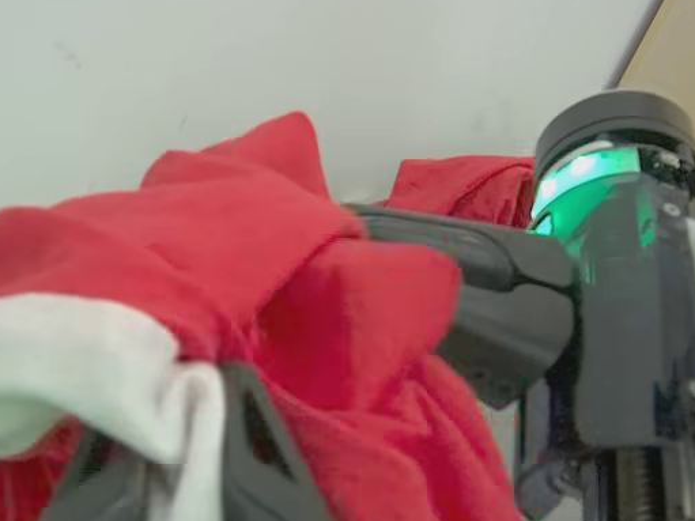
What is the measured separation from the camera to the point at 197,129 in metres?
0.817

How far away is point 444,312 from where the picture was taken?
126 millimetres

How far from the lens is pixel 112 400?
0.260 feet

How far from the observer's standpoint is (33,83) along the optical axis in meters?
0.614

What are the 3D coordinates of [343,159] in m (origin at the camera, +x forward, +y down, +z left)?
(1.101, -0.158, 0.010)

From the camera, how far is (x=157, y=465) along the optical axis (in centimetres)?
8.1

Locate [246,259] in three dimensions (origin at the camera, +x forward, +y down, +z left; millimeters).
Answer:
(115, 0, 17)

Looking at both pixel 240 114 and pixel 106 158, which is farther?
pixel 240 114

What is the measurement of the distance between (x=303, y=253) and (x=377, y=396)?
0.029m

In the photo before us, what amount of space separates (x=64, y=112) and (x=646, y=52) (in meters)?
1.249

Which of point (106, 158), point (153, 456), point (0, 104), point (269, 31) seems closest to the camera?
point (153, 456)

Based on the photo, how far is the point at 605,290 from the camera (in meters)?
0.175

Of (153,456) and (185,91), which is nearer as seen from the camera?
(153,456)

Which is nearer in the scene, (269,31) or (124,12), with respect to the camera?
(124,12)

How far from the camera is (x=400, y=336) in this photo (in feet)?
0.380

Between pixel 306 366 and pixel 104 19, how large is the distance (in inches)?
25.01

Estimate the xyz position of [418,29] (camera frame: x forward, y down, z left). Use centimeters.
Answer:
(106.6, -33.7, -9.6)

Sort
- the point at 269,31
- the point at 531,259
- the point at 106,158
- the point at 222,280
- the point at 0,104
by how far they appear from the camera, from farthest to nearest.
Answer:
the point at 269,31
the point at 106,158
the point at 0,104
the point at 531,259
the point at 222,280

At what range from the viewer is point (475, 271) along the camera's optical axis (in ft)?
0.546

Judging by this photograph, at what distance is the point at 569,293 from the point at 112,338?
4.98 inches

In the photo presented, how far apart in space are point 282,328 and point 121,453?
1.70 inches

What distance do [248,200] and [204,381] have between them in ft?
0.154

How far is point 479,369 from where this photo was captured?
0.547ft
